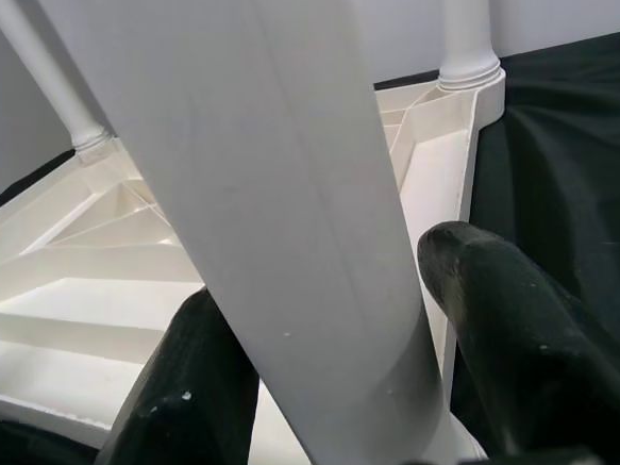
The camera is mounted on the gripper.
Compute the depth difference, the spot at (610, 218) minus the spot at (274, 271). A rough figure will do. Answer in a sentence.
The distance from the camera to the spot at (610, 218) minus the distance to the spot at (274, 271) comes out to 21 centimetres.

Need the farther of the spot at (540, 223) and the spot at (124, 286) from the camera. Answer in a sentence.
Of the spot at (540, 223) and the spot at (124, 286), the more remote from the camera is the spot at (124, 286).

camera to the spot at (468, 62) distance pls
A rough figure will do. Answer in a sentence.
The range from the camera to the spot at (468, 62) is 41 centimetres.

does the spot at (467, 332) exceed 5 centimetres in distance from the camera
(Y/N)
Y

the depth at the spot at (541, 185)? A rough figure will do. Answer in a sentence.
The picture puts the spot at (541, 185) at a depth of 31 centimetres.

